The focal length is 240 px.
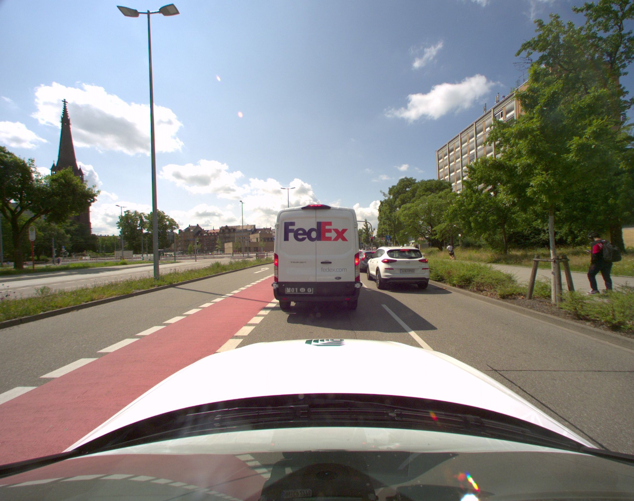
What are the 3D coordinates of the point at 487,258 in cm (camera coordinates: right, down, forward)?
(1232, 67, 1765)

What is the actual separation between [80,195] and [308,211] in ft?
99.4

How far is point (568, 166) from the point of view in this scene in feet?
16.6

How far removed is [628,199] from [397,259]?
13.0 meters

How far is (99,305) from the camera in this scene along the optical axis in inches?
264

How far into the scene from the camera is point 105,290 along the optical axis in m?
8.15

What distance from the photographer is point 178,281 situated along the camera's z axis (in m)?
10.7

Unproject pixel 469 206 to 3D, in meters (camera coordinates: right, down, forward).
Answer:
(10.31, -2.95, 16.49)

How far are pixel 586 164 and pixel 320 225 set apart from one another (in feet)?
20.0

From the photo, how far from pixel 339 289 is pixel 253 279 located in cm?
833

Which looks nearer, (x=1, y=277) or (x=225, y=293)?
(x=225, y=293)

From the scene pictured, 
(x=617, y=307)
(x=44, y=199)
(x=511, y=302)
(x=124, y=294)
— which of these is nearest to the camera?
(x=617, y=307)

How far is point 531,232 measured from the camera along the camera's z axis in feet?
84.9

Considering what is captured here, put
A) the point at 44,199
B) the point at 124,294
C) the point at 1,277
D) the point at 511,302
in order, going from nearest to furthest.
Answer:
1. the point at 511,302
2. the point at 124,294
3. the point at 1,277
4. the point at 44,199

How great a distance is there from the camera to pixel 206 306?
6587 millimetres

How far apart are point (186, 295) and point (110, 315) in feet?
8.56

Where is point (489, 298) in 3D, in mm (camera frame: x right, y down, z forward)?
(4788, 1384, 6778)

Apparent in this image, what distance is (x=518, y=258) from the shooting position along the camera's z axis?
15.4 metres

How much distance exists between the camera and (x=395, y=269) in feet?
28.1

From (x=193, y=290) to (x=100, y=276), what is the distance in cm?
1460

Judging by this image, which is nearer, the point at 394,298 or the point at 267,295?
the point at 394,298

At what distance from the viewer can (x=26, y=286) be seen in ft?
42.2

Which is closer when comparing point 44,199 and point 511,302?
point 511,302
